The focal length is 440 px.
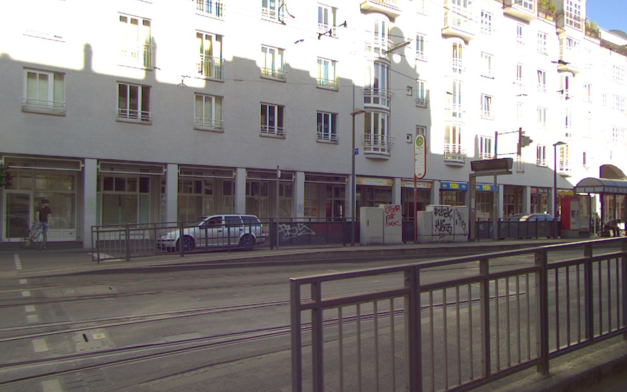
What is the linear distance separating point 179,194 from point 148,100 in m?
5.42

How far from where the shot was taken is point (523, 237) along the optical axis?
58.5 ft

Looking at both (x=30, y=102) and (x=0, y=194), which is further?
(x=0, y=194)

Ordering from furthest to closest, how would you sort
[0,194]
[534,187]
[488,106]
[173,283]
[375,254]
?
[534,187], [488,106], [0,194], [375,254], [173,283]

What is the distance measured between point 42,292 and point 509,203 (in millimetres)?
37160

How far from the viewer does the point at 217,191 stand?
23342 mm

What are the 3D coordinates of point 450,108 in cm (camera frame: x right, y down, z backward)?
(879, -536, -2921)

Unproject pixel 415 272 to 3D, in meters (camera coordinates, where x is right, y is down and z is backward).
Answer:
(2.35, 1.70, -10.37)

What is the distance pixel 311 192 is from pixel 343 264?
50.2 feet

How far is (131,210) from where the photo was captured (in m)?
21.1

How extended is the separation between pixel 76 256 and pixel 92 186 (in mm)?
4385

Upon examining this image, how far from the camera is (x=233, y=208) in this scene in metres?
20.9

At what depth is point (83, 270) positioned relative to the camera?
9.63 meters

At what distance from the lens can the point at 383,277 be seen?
9.58 m

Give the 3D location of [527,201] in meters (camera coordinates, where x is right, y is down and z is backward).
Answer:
(15.92, 0.44, -34.14)

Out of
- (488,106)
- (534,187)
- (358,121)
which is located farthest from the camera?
(534,187)

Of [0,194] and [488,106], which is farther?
[488,106]

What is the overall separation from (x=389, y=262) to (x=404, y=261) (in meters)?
0.48

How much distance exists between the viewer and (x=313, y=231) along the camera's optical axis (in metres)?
14.7

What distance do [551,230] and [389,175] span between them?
8.78 meters

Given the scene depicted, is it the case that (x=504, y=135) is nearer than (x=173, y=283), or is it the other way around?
(x=173, y=283)

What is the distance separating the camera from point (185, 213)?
890 inches

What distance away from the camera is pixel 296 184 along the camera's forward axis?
74.7 ft
